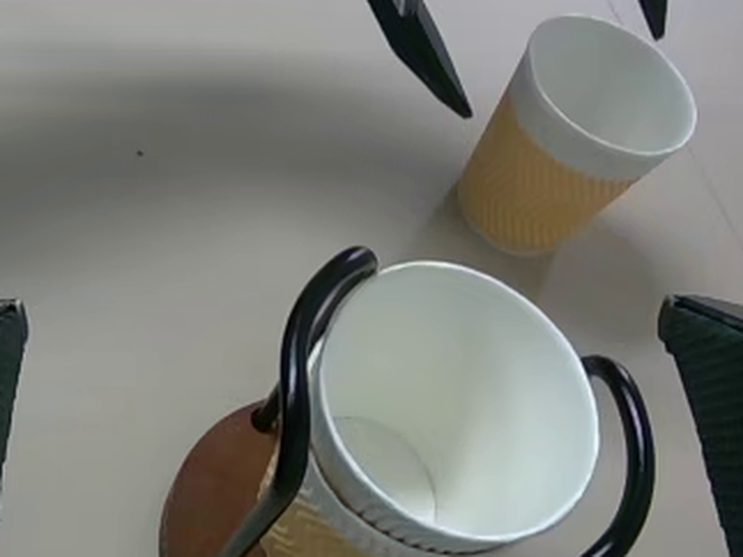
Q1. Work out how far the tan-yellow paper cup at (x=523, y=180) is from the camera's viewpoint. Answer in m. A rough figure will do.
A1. It's roughly 0.37 m from the lens.

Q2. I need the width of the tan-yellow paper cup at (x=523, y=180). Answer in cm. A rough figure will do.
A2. I'd say 6 cm.

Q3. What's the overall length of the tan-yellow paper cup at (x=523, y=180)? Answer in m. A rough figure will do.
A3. I'd say 0.10 m.

